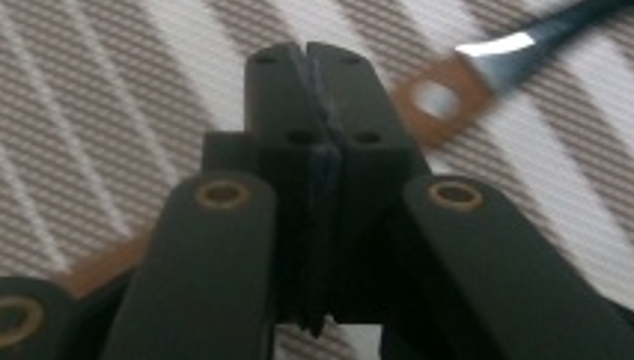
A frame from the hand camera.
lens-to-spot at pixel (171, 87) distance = 11.8cm.
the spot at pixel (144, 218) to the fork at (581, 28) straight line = 9.5cm.
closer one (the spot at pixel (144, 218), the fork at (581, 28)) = The spot at pixel (144, 218).
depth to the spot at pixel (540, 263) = 7.1cm.
